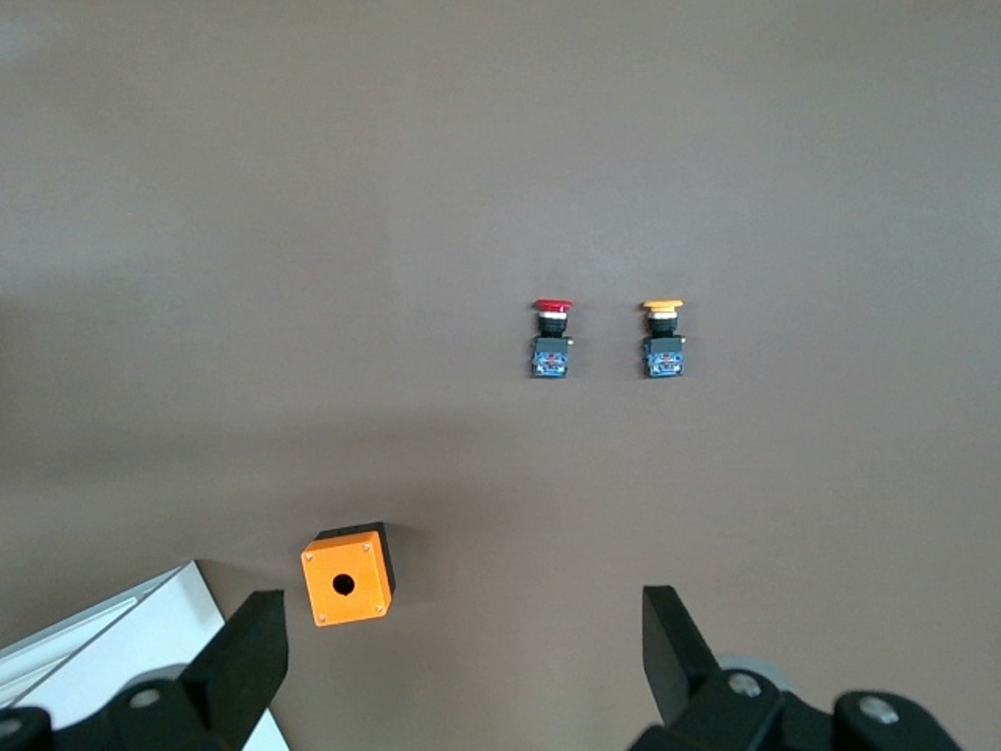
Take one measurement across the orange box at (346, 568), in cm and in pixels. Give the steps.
Actual size ≈ 9.6 cm
Endpoints: (339, 528), (357, 620)
Size in the image = √((357 - 339)² + (620 - 528)²) = 94 px
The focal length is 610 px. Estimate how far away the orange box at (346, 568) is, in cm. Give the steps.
Depth = focal length · actual size / size in the image = 610 · 9.6 / 94 = 62.3 cm
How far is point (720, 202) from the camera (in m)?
0.617
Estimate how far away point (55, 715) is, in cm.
41.5
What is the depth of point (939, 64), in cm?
60.4
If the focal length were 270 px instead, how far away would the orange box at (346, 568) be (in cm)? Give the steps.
Depth = focal length · actual size / size in the image = 270 · 9.6 / 94 = 27.6 cm
